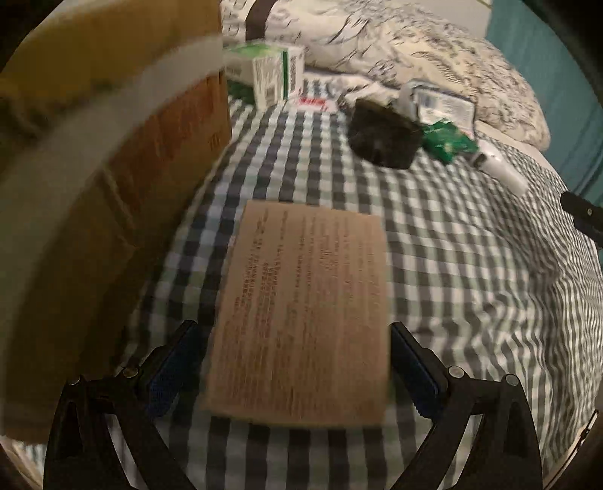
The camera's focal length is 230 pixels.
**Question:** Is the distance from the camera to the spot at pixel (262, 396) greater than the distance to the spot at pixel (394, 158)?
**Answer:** No.

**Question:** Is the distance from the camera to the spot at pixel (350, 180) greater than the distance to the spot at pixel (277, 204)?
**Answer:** Yes.

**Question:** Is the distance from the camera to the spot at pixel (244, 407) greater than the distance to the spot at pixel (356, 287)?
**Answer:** No.

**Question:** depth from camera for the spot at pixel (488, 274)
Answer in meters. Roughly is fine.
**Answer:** Roughly 0.13 m.

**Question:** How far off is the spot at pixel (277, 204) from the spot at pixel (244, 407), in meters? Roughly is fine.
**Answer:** Roughly 0.09 m.

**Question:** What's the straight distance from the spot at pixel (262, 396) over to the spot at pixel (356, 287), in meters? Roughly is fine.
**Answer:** Roughly 0.06 m.

